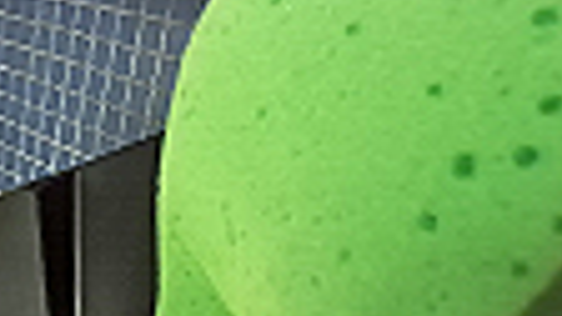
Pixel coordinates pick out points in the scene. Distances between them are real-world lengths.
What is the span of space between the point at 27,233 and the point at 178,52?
1.158 feet

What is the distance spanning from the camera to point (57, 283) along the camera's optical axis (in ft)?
1.414

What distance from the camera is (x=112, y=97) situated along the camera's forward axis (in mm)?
728

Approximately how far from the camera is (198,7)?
0.654 m

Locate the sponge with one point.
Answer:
(393,158)

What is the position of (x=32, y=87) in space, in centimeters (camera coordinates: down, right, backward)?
(-13.7, -48.1, -81.5)

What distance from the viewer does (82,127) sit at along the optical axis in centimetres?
75.9

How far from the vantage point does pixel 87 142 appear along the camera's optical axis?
2.479 feet

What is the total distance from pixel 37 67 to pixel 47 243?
0.506 meters

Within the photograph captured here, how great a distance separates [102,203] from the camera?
0.447m

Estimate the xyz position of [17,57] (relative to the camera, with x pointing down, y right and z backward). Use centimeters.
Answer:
(-19.9, -52.0, -82.9)

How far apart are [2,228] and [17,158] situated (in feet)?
1.481

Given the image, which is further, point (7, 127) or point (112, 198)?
point (7, 127)

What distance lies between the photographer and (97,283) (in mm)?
430

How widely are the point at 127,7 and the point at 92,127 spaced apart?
0.213 meters

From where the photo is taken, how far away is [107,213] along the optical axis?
441mm

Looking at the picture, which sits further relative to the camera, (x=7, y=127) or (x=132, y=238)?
(x=7, y=127)
